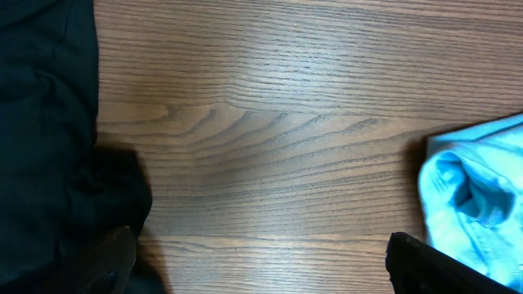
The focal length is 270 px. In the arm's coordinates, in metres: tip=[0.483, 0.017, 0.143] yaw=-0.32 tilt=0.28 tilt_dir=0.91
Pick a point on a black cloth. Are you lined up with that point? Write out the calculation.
Black cloth: pixel (75, 193)
Where the gripper would land: (246, 152)
Offset right in the picture ~ -0.132 m
Offset up in the picture ~ -0.024 m
Picture right, in the arm's axes = (cos(yaw), sin(yaw)) = (cos(-0.32), sin(-0.32)) = (0.949, -0.315)
Picture up, in the arm's axes = (-sin(yaw), cos(yaw)) = (0.315, 0.949)
Move = offset right * picture right + offset up * picture up = -0.132 * (0.949, -0.315) + (-0.024) * (0.315, 0.949) = (-0.133, 0.019) m
Goal = tip + move = (0.483, 0.017) + (-0.133, 0.019) = (0.350, 0.036) m
Distance to move = sqrt((-0.133)**2 + 0.019**2) = 0.134 m
Lined up (within 0.02 m)? 0.134 >= 0.02, so no
